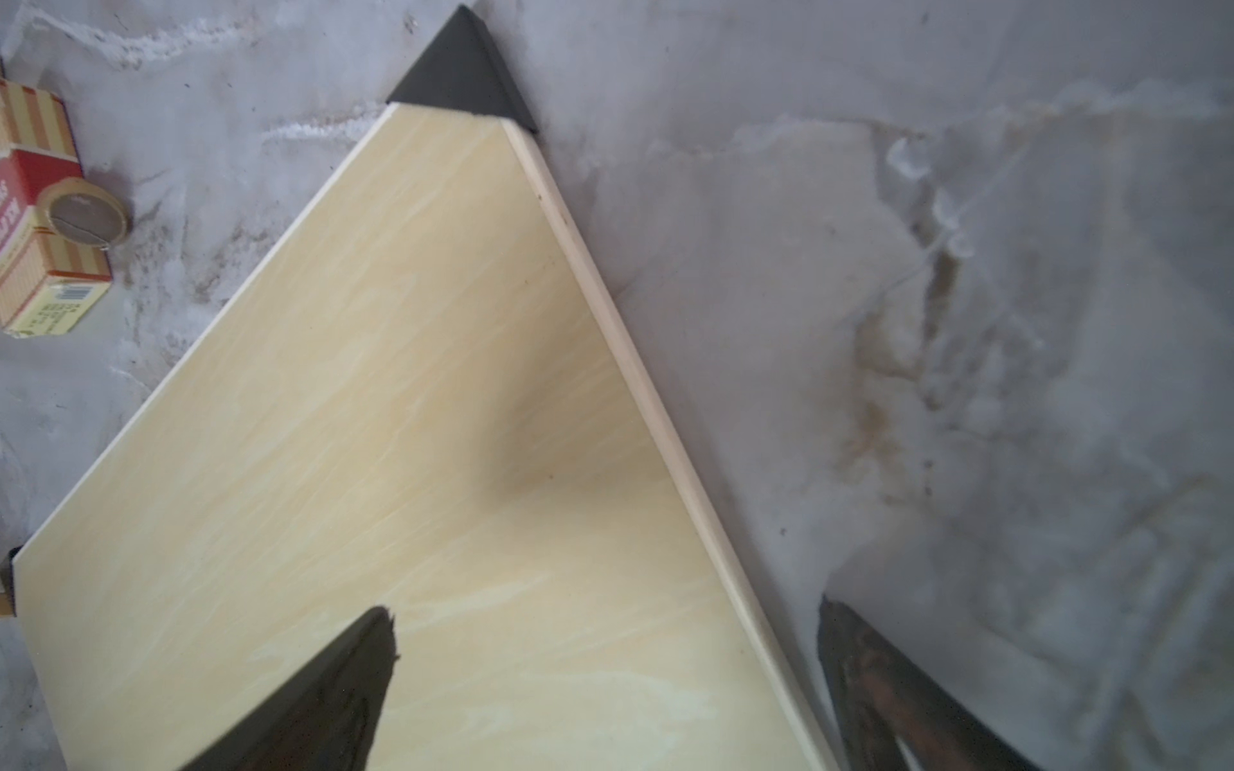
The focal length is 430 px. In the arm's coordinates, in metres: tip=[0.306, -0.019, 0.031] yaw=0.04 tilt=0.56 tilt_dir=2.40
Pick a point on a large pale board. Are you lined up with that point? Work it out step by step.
Large pale board: at (392, 443)
Where the gripper would land: (639, 587)
Error right in the image ≈ -0.084 m
Error up in the image ≈ 0.028 m
Image right, in the arm's axes = (cos(yaw), sin(yaw)) = (cos(0.04), sin(0.04)) = (0.999, 0.040)
Image up, in the arm's axes = (-sin(yaw), cos(yaw)) = (-0.040, 0.999)
Move = error right × image right + error up × image up = -0.084 × (0.999, 0.040) + 0.028 × (-0.040, 0.999) = (-0.085, 0.025) m
Target = tip + move = (0.306, -0.019) + (-0.085, 0.025) = (0.221, 0.006) m
Length of the move = √((-0.085)² + 0.025²) = 0.089 m
Lined up (within 0.02 m)? 0.089 ≥ 0.02, so no
